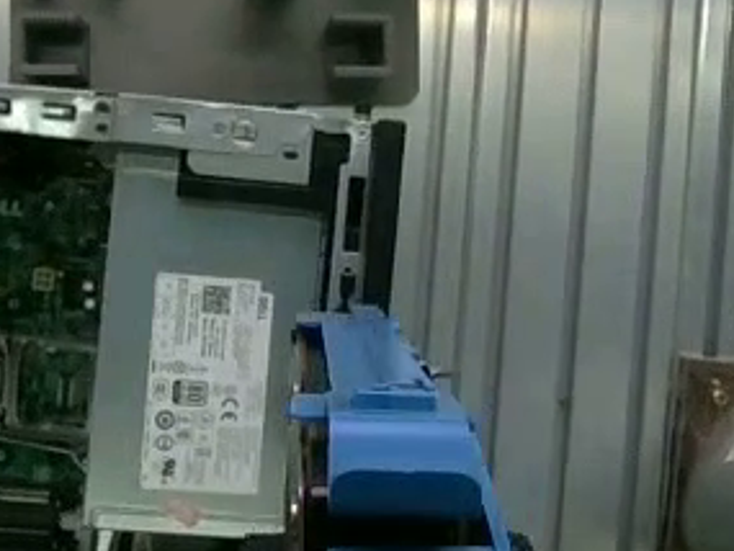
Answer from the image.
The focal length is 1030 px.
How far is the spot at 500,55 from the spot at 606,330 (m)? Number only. 0.157
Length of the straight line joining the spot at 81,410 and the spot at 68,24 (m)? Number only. 0.189
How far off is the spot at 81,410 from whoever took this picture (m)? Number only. 0.504
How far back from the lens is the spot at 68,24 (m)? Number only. 0.472
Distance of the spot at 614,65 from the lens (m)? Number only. 0.547
